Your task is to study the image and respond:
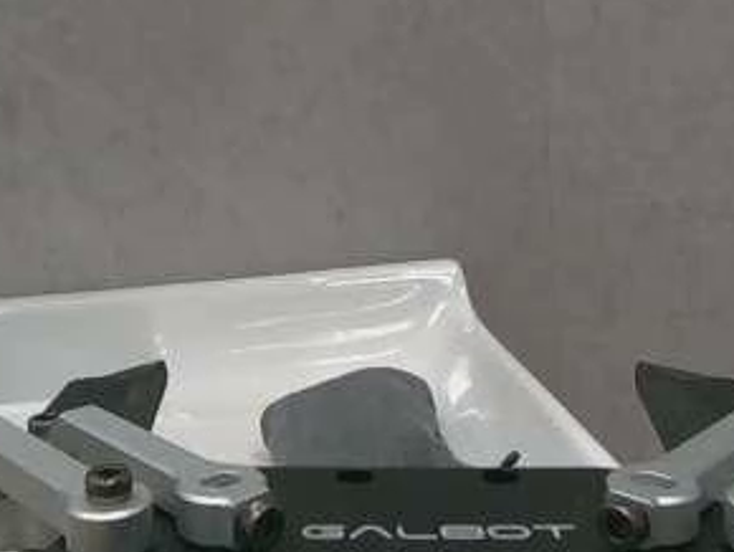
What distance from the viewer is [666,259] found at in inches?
30.21

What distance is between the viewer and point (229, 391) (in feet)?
2.178

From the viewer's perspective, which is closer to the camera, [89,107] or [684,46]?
[89,107]

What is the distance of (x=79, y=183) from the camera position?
0.680 meters

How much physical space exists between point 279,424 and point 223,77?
26.7 cm

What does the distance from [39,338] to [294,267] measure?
182 millimetres

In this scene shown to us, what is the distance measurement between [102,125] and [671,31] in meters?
0.424

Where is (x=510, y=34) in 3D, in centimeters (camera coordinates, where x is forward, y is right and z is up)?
(70.8, 10.5, 17.7)

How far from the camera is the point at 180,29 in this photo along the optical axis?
66.8 centimetres

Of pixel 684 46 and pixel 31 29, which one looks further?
pixel 684 46

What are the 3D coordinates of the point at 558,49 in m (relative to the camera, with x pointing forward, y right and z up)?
(0.716, 0.141, 0.168)

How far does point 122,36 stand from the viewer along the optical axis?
66.2 centimetres

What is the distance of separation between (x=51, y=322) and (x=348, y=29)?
0.945ft

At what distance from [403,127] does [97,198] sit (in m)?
0.223

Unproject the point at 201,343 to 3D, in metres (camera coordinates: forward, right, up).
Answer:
(0.681, -0.113, -0.044)

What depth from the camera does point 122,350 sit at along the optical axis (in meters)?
0.679

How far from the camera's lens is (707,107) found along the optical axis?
745 millimetres

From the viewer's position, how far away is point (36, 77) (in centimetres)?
65.9

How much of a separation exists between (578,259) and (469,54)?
0.178 m

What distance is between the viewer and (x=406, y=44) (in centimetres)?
69.7
